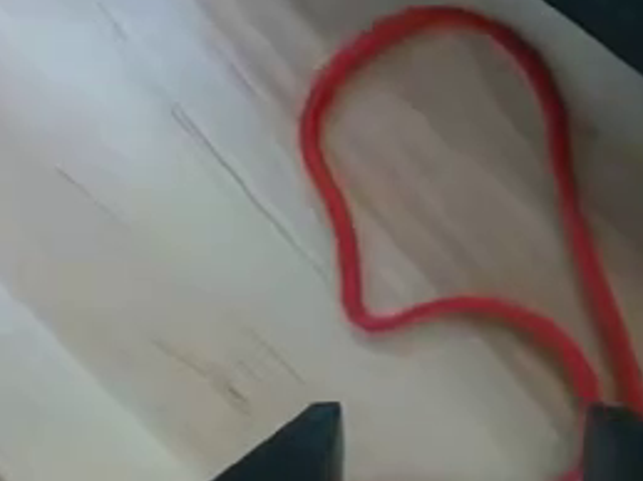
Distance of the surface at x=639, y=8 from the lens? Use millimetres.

83 millimetres

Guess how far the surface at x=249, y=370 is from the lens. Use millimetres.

133 millimetres

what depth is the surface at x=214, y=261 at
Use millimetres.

133 millimetres

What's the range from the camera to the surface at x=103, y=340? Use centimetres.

14.7 centimetres

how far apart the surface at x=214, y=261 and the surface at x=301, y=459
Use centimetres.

5.4 centimetres

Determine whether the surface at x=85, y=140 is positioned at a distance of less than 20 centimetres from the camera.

yes

